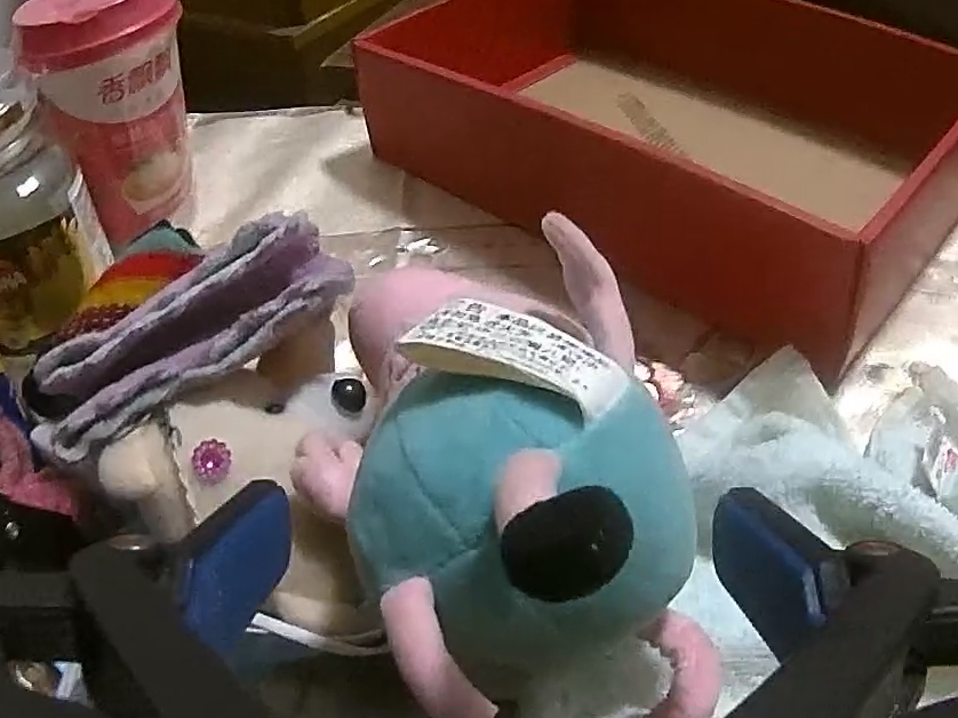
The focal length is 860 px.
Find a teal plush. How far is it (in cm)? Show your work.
Pixel: (424, 489)
Edges: (513, 672), (529, 388)
Apparent size = sqrt((529 - 513)^2 + (672 - 388)^2) = 284 px
Physical size ≈ 5.7 cm
Depth = focal length * physical size / apparent size = 860 * 5.7 / 284 = 17.3 cm
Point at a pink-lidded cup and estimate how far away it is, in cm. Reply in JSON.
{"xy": [101, 46], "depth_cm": 31.6}
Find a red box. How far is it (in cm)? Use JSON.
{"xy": [704, 124], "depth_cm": 45.9}
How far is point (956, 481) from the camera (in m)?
0.27
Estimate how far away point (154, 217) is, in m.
0.39
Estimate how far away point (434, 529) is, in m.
0.16
